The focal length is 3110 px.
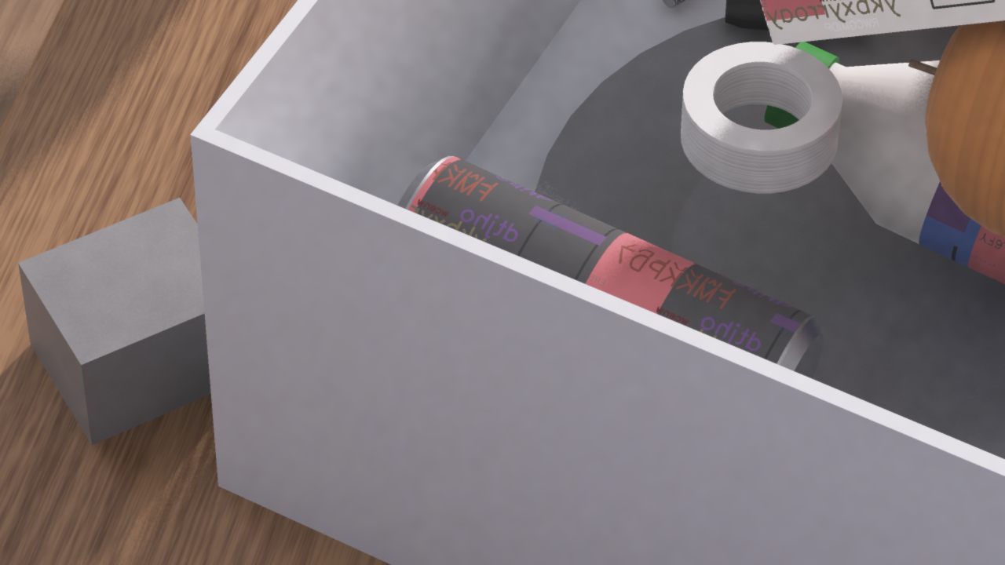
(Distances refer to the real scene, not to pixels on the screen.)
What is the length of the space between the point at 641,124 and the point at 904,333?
122mm

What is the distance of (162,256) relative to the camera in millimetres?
1013

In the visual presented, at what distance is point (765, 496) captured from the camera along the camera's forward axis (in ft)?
2.839

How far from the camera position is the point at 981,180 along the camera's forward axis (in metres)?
0.933

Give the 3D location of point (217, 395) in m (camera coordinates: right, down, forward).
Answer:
(-0.089, 0.035, 0.968)

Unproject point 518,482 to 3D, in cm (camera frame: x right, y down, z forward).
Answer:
(0.5, 5.9, 92.1)

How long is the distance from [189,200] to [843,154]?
230mm

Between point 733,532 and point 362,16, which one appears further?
point 362,16

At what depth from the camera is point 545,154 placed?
1098mm

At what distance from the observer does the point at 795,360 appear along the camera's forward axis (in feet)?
3.063

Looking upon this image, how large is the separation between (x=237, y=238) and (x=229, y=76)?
0.230 metres

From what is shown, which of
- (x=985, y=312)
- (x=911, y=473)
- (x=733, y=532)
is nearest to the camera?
(x=911, y=473)

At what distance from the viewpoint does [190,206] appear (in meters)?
1.083

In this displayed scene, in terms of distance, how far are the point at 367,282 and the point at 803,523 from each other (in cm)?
14.1

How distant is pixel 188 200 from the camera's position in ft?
3.559

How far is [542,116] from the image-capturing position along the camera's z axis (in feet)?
3.641

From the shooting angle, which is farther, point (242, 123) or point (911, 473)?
point (242, 123)

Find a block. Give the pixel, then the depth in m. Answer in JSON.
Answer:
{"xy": [122, 319], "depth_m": 0.996}
